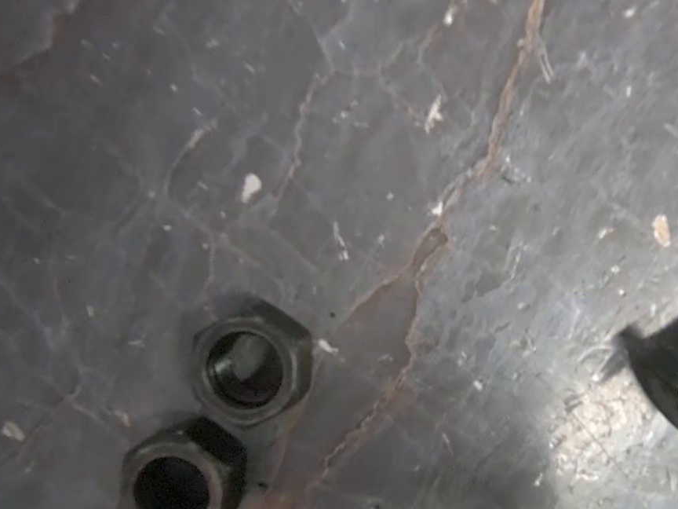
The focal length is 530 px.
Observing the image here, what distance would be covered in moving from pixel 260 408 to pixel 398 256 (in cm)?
4.0

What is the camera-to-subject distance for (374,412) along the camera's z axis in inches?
4.58

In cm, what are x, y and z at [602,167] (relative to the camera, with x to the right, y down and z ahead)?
(5.6, -1.8, 10.6)

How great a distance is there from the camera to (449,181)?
4.40 inches

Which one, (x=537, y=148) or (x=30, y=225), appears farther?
(x=30, y=225)

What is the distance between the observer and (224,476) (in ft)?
0.36

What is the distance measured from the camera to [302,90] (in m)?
0.12

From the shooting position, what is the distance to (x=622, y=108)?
10.5 centimetres

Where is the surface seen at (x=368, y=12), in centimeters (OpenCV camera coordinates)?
(0.7, -4.5, 11.4)

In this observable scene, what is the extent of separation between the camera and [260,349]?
120 mm

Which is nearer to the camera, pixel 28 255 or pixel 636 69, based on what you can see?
pixel 636 69

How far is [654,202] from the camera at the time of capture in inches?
4.08

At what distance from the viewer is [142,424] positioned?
0.13 metres

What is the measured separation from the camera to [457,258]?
11.2 centimetres

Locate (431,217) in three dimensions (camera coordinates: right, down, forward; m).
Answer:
(0.020, -0.007, 0.113)

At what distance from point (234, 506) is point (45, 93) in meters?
0.09

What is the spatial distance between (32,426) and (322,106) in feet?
0.29

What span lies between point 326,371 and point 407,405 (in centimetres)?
1.9

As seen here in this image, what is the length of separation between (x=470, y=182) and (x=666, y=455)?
0.07m

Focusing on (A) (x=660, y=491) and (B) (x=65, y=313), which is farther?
(B) (x=65, y=313)

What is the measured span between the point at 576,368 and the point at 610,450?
20mm
